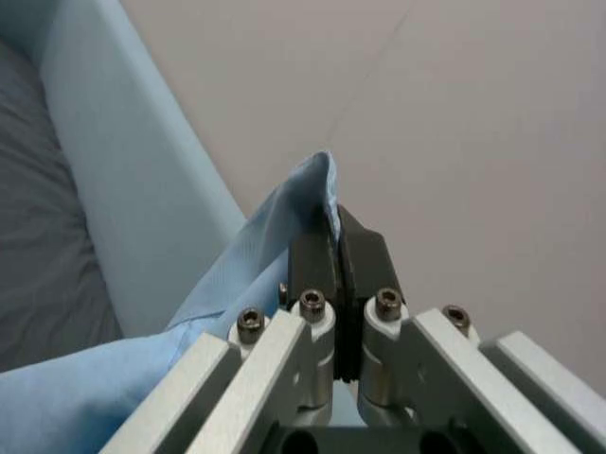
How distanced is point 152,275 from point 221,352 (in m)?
0.81

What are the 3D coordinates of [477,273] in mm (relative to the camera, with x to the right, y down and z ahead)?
(325, 62, 561)

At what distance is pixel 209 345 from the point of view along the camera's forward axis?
0.251 feet

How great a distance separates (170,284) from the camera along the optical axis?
2.499 ft

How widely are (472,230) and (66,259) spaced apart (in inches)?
36.57

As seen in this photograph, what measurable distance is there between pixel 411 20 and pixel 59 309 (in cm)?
89.0

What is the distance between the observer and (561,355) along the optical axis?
497 millimetres

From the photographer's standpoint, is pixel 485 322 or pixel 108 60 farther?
pixel 108 60

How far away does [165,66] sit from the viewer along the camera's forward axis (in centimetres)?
100.2

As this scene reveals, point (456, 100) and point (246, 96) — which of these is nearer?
point (456, 100)

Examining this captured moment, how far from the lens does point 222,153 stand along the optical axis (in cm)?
85.5

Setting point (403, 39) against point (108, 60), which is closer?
point (403, 39)

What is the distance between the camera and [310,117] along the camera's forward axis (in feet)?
2.40

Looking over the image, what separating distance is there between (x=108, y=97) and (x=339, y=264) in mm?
1098

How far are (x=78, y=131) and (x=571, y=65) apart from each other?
1.31 meters

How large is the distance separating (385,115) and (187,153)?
50.2 cm

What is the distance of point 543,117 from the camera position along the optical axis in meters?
0.53

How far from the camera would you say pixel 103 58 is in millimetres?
995

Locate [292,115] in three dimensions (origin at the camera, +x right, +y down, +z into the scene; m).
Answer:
(-0.021, -0.209, 0.756)

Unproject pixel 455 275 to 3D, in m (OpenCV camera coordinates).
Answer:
(0.293, 0.066, 0.578)

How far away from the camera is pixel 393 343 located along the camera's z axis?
0.280 feet
